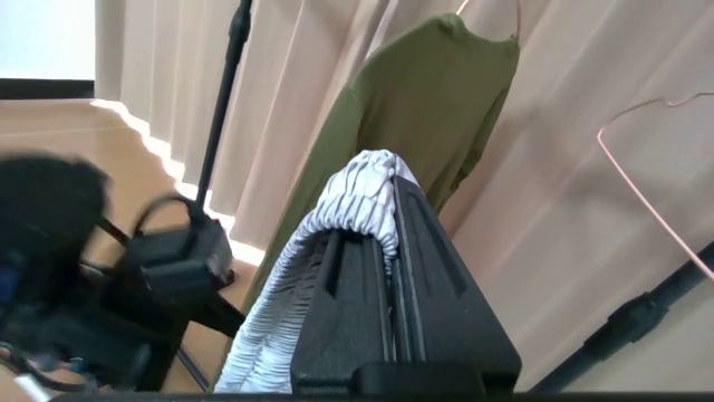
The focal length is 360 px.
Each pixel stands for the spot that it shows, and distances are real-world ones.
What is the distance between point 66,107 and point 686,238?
1960 millimetres

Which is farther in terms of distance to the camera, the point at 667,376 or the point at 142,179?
the point at 142,179

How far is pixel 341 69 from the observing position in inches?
30.51

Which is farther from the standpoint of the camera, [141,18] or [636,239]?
[141,18]

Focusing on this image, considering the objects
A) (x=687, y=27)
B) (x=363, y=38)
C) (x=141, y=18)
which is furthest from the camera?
(x=141, y=18)

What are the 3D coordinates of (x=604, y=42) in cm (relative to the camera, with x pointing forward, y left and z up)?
(50.4, -34.9, 22.2)

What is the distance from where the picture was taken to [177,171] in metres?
1.271

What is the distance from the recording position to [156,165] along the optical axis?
1.352 metres

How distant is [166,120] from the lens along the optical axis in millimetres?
1214

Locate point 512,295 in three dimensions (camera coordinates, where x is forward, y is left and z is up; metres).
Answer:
(0.724, -0.314, -0.190)

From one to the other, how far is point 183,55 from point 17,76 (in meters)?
0.996

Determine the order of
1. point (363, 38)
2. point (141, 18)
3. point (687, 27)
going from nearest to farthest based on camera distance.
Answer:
point (687, 27) < point (363, 38) < point (141, 18)

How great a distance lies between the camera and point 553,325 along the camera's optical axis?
0.680 m

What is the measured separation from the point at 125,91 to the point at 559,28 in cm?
138.6

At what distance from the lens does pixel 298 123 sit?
2.835 feet

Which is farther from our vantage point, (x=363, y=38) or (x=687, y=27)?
(x=363, y=38)

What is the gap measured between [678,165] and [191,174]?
49.79 inches

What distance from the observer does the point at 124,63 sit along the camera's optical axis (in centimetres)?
122.9

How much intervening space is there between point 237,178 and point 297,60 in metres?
0.467

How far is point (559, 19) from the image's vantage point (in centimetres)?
52.7

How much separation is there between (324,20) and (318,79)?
0.398 ft

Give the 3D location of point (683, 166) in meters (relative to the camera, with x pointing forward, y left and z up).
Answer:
(0.497, -0.454, 0.047)

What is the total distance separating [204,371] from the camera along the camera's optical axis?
0.866 m
